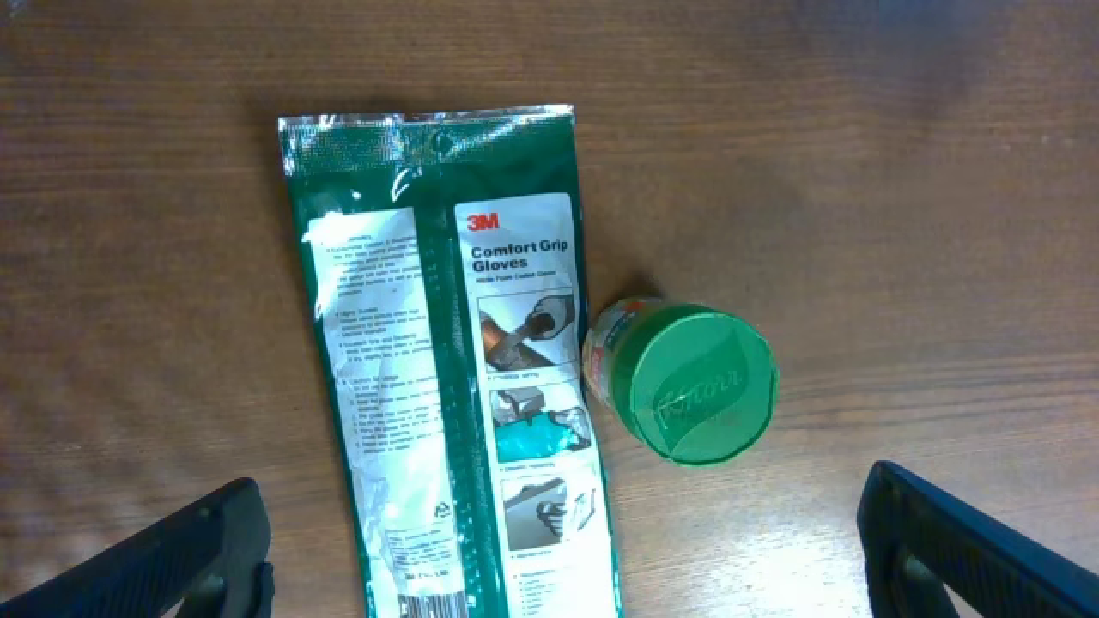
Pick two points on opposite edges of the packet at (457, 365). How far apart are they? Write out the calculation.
Physical size ~ 12.4 cm
Endpoints: (327, 379), (577, 354)
Apparent size = sqrt((577 - 327)**2 + (379 - 354)**2) = 251 px
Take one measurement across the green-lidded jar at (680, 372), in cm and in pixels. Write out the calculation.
Physical size ~ 6.2 cm
Endpoints: (654, 451), (702, 306)
Apparent size = sqrt((702 - 654)**2 + (451 - 306)**2) = 153 px
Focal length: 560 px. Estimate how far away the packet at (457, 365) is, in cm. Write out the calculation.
Depth = focal length * physical size / apparent size = 560 * 12.4 / 251 = 27.7 cm
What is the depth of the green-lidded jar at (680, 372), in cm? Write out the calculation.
Depth = focal length * physical size / apparent size = 560 * 6.2 / 153 = 22.7 cm
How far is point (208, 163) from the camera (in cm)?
26.4
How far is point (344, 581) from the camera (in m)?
0.295
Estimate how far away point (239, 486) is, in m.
0.088
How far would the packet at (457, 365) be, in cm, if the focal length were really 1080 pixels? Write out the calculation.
Depth = focal length * physical size / apparent size = 1080 * 12.4 / 251 = 53.4 cm
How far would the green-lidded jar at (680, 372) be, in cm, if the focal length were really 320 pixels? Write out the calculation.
Depth = focal length * physical size / apparent size = 320 * 6.2 / 153 = 13.0 cm
